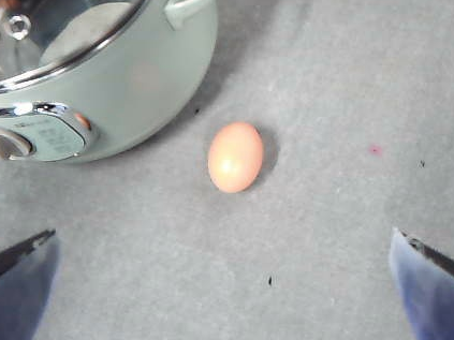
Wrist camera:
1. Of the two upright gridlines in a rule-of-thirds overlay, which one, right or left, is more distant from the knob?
right
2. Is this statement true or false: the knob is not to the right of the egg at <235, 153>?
true
